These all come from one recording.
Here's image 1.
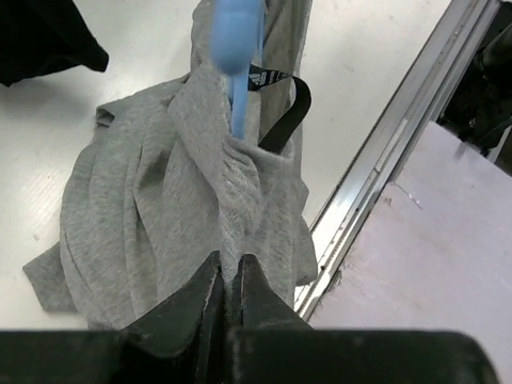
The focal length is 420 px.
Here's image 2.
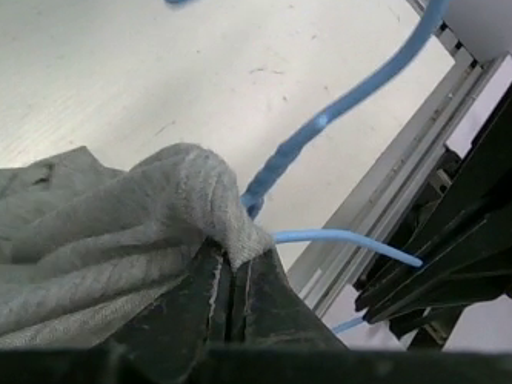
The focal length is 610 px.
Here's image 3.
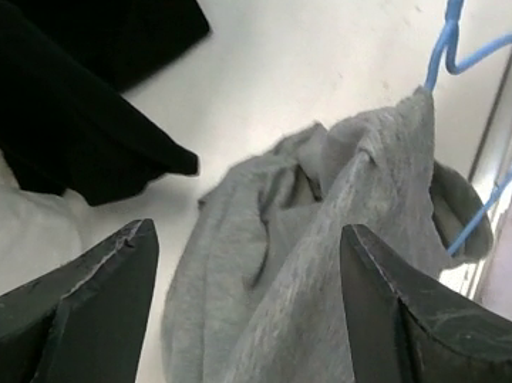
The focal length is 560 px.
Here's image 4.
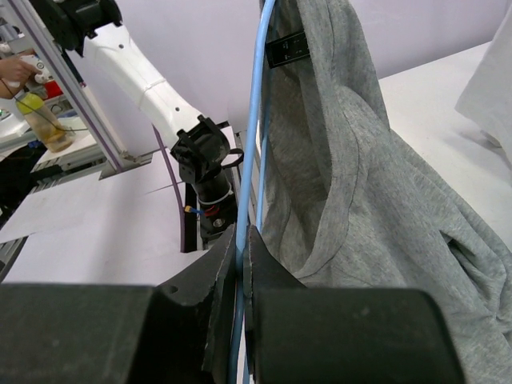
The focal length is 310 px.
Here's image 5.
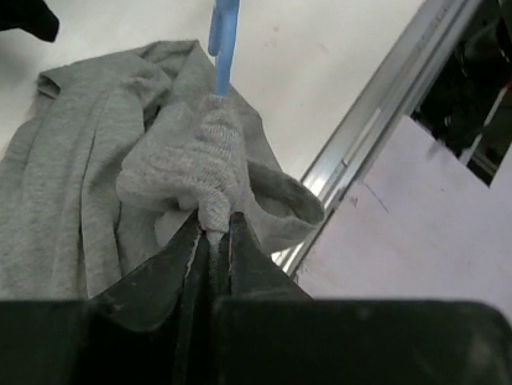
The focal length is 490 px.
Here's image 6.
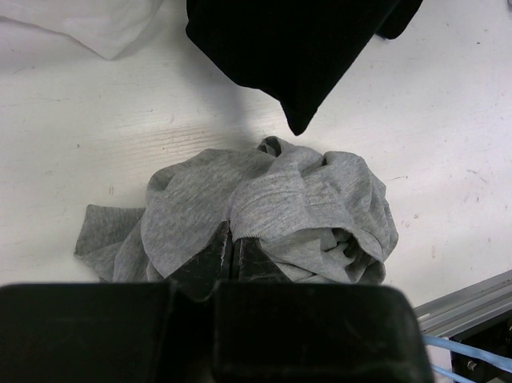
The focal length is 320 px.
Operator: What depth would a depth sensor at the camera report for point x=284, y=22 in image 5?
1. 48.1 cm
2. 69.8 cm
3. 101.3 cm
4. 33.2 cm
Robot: 1
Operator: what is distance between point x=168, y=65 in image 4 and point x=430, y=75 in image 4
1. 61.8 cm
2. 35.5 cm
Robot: 1
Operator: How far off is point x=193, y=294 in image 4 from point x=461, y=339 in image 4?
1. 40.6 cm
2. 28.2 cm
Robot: 2
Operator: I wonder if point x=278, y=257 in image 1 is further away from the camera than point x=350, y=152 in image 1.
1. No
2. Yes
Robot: 1
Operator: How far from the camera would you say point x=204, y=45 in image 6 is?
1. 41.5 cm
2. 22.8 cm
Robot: 2
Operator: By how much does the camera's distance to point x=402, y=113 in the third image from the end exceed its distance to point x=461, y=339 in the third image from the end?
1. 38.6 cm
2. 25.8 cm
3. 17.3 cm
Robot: 1
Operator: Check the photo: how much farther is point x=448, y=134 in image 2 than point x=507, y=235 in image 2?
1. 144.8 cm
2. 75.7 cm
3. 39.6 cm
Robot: 3
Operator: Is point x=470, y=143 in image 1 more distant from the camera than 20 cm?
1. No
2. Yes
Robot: 2
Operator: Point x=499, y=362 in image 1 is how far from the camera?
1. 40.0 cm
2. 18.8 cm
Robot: 1
